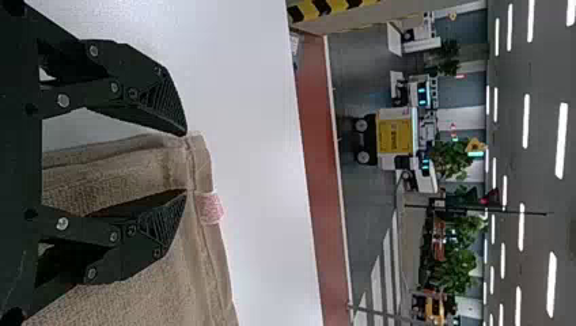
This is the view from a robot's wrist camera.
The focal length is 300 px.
What's the 3D distance the small pink tag at pixel (209, 208) to the spot at (364, 21)? I need it in cm.
=> 236.6 cm
Distance between the spot at (280, 137) and the spot at (232, 266) please
I need it in cm.
=> 15.1 cm
Q: distance between the spot at (87, 163) and the spot at (61, 313)? I need it in cm.
=> 7.6 cm
What's the depth of the small pink tag at pixel (209, 208) in this frame? I need it in cm.
=> 22.0 cm
